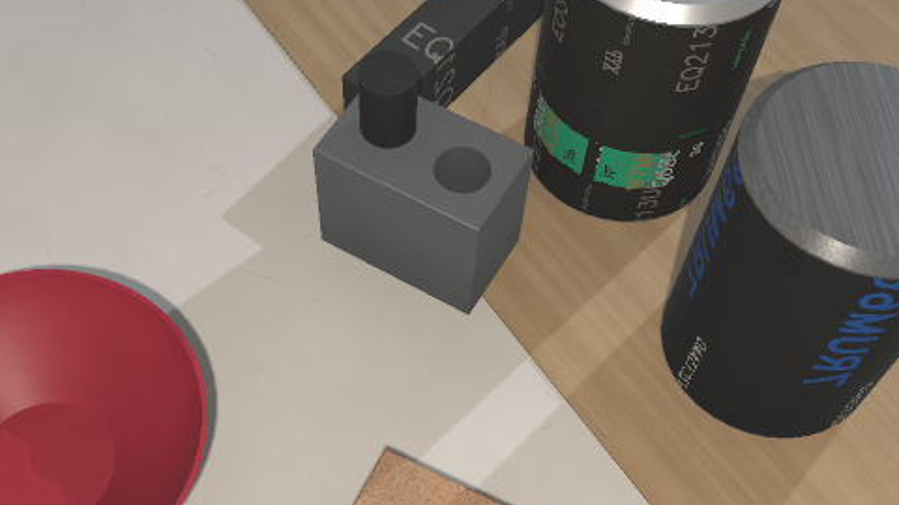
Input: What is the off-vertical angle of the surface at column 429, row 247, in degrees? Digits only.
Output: 0
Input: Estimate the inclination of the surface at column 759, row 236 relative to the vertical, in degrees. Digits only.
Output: 0
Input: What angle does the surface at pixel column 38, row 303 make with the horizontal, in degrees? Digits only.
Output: 46
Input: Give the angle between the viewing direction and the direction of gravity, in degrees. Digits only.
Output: 33
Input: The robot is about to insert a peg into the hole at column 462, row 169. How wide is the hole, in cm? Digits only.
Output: 1.9
